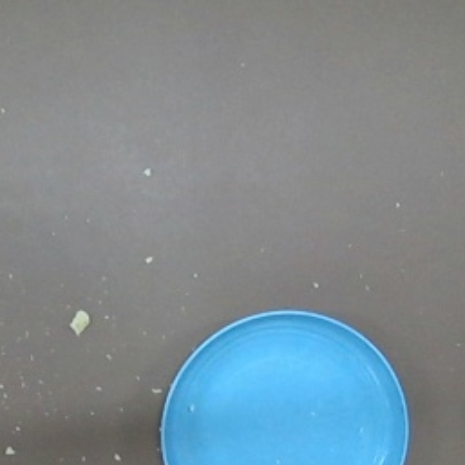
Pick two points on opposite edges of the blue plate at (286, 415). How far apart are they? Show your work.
Real size ≈ 19.8 cm
Edge pixels: (161, 432), (408, 432)
Size in pixels = 408 - 161 = 247 px
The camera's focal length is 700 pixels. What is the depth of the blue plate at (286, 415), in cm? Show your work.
Distance from the camera = focal length × real size / size in pixels = 700 × 19.8 / 247 = 56.1 cm
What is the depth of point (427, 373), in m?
0.58
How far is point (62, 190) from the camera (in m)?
0.56
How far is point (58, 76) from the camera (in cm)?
55.2
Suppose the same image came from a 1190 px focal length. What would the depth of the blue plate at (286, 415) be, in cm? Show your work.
Distance from the camera = focal length × real size / size in pixels = 1190 × 19.8 / 247 = 95.4 cm
